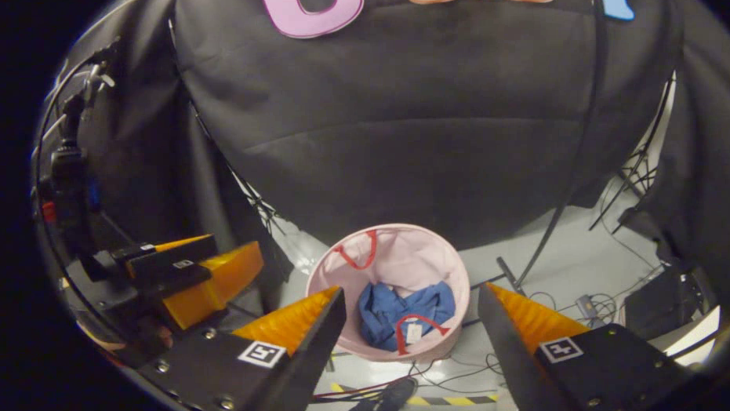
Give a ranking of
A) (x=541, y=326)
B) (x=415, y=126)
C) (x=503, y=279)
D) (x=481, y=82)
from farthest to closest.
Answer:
(x=503, y=279)
(x=415, y=126)
(x=481, y=82)
(x=541, y=326)

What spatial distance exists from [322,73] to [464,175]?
0.499m

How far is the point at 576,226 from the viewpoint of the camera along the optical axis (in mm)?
860

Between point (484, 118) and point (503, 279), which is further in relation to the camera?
point (503, 279)

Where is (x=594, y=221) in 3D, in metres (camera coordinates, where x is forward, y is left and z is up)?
(0.838, -1.097, -0.115)

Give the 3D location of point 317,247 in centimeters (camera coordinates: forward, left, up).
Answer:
(129.4, 25.2, -24.9)

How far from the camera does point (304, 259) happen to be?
4.133 ft

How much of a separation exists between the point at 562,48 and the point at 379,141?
540 millimetres

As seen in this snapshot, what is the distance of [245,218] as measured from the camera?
3.010ft

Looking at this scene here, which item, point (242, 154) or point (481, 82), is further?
point (242, 154)

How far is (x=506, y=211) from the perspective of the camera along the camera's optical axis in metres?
0.809

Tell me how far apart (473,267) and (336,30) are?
39.38 inches

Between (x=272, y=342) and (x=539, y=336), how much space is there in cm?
11.7

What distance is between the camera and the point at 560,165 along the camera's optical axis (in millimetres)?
603

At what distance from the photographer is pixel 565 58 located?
1.124 feet

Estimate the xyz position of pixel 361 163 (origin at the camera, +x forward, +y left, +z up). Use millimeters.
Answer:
(670, 10, 128)

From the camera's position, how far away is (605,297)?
23.07 inches

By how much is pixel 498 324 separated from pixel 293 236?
1.338 meters

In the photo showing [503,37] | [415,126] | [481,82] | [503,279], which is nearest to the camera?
[503,37]

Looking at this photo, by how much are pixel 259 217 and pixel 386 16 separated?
953 millimetres

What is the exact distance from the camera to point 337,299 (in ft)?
0.476

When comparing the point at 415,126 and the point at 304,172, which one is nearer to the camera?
the point at 415,126

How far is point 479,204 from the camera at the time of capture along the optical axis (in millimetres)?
790
